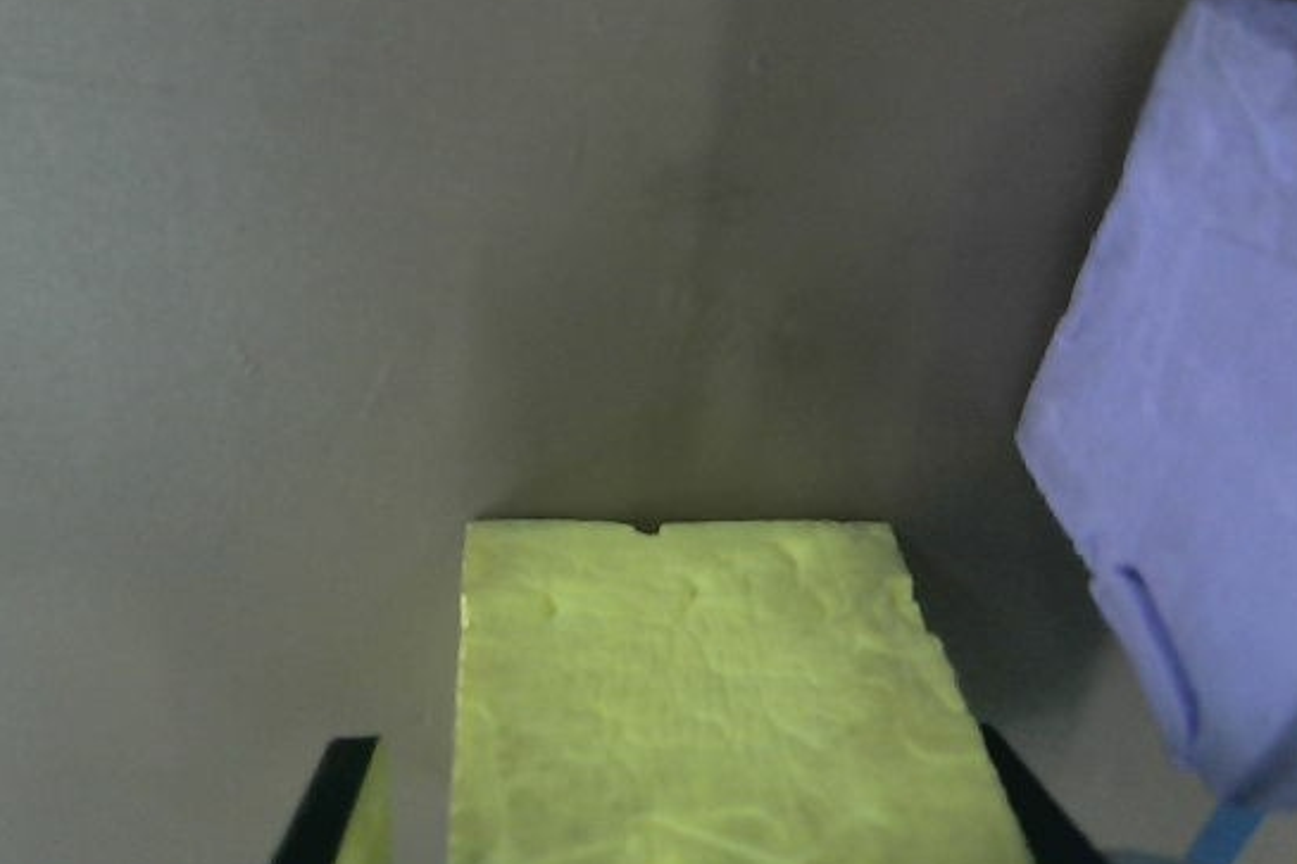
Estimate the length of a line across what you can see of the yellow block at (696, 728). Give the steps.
Physical size ≈ 6.1 cm
Endpoints: (458, 728), (974, 728)
Apparent size = 974 − 458 = 516 px
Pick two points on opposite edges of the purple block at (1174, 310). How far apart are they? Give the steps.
Physical size ≈ 7.7 cm
Endpoints: (1174, 32), (1174, 758)
Apparent size = 758 − 32 = 726 px
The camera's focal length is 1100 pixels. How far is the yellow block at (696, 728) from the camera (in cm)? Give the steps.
Depth = focal length × physical size / apparent size = 1100 × 6.1 / 516 = 13.0 cm
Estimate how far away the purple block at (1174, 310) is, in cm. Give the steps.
Depth = focal length × physical size / apparent size = 1100 × 7.7 / 726 = 11.7 cm
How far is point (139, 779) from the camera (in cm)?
18.8
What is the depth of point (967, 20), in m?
0.130
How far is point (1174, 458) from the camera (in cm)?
11.4
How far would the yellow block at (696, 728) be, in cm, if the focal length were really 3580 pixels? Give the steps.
Depth = focal length × physical size / apparent size = 3580 × 6.1 / 516 = 42.3 cm
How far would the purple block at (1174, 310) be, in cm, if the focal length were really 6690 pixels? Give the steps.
Depth = focal length × physical size / apparent size = 6690 × 7.7 / 726 = 71.0 cm
